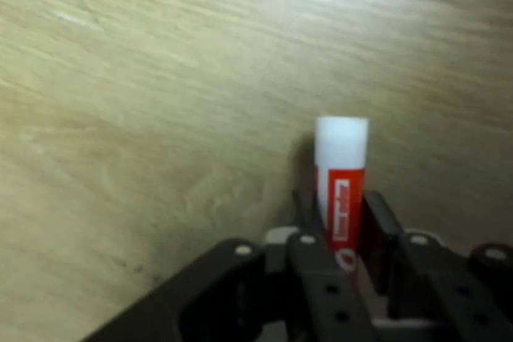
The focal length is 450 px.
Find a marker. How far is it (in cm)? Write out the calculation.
Position in the image: (342, 131)
Endpoints: (317, 198), (361, 200)
Size in pixels = sqrt((361 - 317)^2 + (200 - 198)^2) = 44 px
True size: about 1.6 cm
Distance from the camera = focal length * true size / size in pixels = 450 * 1.6 / 44 = 16.4 cm
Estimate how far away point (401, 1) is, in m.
0.179
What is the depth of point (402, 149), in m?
0.196
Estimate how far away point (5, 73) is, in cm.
20.3
